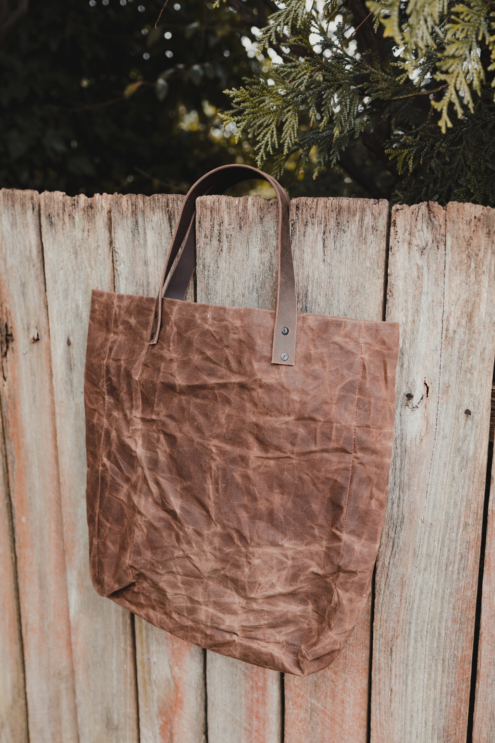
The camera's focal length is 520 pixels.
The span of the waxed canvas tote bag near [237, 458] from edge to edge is 361 millimetres.
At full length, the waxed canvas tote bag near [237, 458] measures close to 584 millimetres.
